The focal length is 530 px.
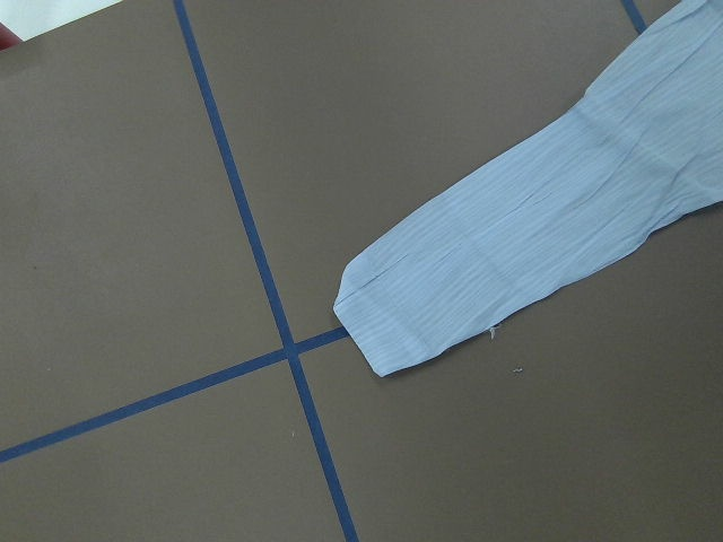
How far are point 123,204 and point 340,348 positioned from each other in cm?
25.0

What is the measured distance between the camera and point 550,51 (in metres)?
0.486

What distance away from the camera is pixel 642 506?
1.364ft

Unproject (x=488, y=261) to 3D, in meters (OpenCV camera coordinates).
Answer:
(0.110, -0.011, 0.457)

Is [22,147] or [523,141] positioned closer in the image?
[523,141]

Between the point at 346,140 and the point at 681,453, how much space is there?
0.388m

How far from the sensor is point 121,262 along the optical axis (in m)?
0.492

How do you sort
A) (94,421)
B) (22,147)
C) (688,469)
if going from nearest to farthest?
(688,469), (94,421), (22,147)

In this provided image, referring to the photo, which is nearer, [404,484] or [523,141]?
[404,484]

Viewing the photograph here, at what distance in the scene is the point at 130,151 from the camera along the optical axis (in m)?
0.511

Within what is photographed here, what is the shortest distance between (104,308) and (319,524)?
273mm

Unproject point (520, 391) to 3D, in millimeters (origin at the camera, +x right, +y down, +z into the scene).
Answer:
(132, 98, 439)

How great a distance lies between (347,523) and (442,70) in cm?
41.1

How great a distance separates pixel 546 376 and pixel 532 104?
24.4 cm

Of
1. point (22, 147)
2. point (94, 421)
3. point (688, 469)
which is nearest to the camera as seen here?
point (688, 469)

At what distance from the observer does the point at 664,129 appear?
18.20 inches

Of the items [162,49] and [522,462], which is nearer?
[522,462]

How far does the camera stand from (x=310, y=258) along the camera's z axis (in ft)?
1.560

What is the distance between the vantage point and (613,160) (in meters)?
0.462

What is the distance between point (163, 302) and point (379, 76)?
0.957ft

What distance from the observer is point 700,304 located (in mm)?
437

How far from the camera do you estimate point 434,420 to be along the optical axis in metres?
0.442

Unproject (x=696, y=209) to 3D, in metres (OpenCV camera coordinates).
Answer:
(0.285, -0.055, 0.447)
